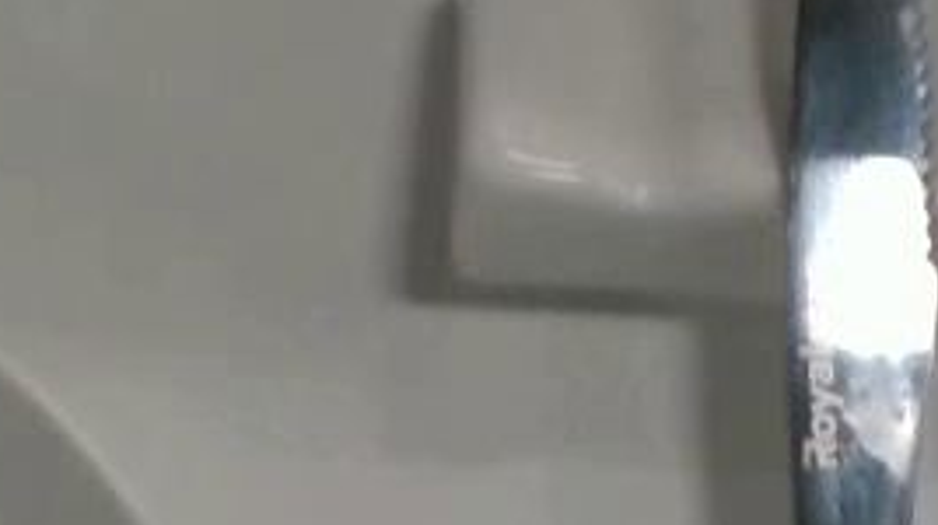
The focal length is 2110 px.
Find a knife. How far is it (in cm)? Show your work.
Location: (862, 292)
Edge pixels: (796, 472), (915, 472)
Size in the image = 915 - 796 = 119 px
Physical size ≈ 1.4 cm
Depth = focal length · physical size / size in the image = 2110 · 1.4 / 119 = 24.8 cm
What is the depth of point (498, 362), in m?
0.264
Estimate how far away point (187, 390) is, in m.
0.259
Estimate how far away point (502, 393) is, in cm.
26.3
